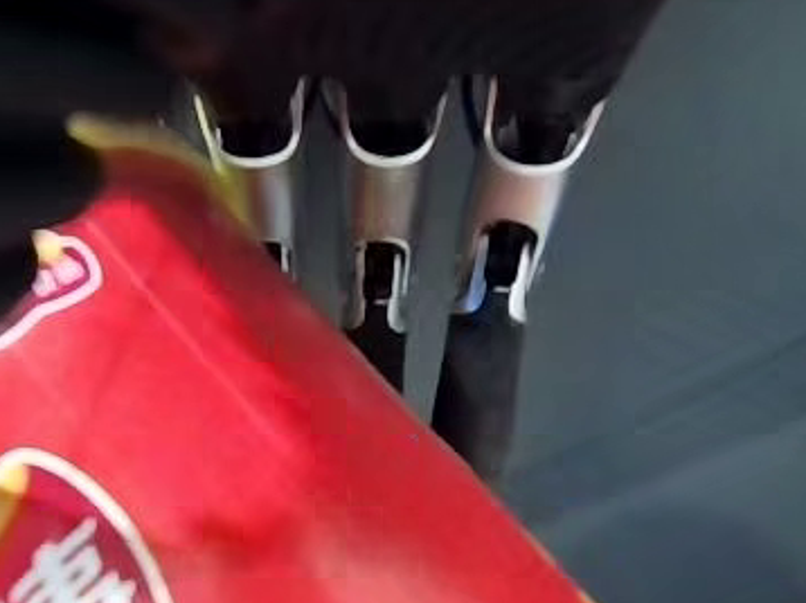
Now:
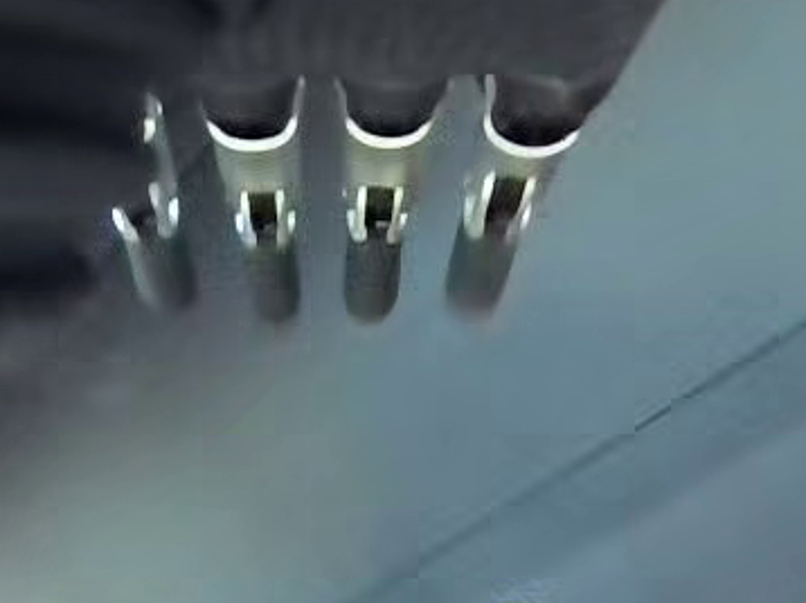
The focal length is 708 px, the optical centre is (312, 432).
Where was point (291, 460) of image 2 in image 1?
hidden
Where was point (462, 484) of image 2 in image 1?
[678, 365]
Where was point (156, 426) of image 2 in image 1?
hidden
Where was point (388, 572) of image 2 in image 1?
[588, 438]
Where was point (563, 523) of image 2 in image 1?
[783, 408]
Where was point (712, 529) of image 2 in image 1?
out of view
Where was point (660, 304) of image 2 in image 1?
out of view
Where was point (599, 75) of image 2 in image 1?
on the gripper
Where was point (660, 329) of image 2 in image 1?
out of view
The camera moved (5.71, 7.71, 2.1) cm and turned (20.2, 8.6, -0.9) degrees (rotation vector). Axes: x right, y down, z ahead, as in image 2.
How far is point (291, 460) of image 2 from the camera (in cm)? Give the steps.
Same point in image 1: hidden, so can't triangulate
Estimated depth ~ 40.3 cm
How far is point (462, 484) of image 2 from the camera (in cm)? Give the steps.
Same point in image 1: (678, 365)
Lens distortion: small
With the camera's turn undone = (678, 365) rotated by (-20.2, -8.6, 0.9) degrees = (559, 621)
Parallax in y = 621 - 484 = 137 px
Pixels from centre = 621 - 432 = 189 px
Depth = (focal length * move down - pixels from centre * move ahead) / parallax = (708 * 7.71 - 189 * 2.1) / 137 = (5458.68 - 396.9) / 137 = 5061.78 / 137 = 36.9 cm
